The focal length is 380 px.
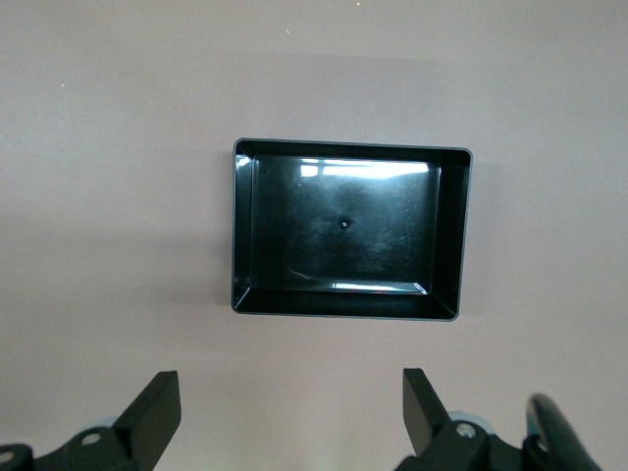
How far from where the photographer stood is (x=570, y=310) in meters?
0.63

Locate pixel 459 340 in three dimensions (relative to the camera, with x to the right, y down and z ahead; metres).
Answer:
(0.241, 0.173, 0.637)

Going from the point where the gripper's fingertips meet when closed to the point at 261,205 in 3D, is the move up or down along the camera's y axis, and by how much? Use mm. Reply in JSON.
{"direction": "up", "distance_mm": 110}

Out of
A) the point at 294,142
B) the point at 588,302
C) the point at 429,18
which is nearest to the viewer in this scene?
the point at 294,142

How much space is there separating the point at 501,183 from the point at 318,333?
0.38 metres

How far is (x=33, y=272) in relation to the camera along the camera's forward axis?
0.62 m

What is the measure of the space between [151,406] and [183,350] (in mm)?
559

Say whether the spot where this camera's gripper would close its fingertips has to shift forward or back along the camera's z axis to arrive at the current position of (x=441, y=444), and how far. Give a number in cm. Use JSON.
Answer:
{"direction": "back", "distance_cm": 6.3}

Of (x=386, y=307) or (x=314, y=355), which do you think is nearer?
(x=386, y=307)

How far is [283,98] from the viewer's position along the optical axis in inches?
23.22

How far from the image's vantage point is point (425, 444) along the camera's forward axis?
116 millimetres

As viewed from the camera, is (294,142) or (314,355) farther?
(314,355)

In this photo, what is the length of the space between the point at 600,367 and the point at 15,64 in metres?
1.07

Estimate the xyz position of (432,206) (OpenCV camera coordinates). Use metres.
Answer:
(0.186, -0.049, 0.610)

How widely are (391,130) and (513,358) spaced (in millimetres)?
434

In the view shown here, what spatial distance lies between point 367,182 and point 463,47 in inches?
9.90

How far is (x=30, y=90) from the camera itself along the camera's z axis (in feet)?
1.93

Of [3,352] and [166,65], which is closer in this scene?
[166,65]

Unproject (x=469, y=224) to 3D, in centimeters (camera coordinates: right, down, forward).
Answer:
(24.8, -2.1, 61.5)

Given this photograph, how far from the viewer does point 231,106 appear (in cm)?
59.1

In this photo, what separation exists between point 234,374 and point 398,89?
0.54 m

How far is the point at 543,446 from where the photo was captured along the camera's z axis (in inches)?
3.93

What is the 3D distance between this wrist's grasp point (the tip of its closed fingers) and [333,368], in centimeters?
50.7

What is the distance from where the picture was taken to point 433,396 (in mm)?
125

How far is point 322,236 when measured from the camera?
0.62m

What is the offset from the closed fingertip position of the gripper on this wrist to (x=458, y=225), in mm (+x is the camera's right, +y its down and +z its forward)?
(214, -77, 379)

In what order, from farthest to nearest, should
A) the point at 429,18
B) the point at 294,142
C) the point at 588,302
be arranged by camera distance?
the point at 588,302
the point at 429,18
the point at 294,142
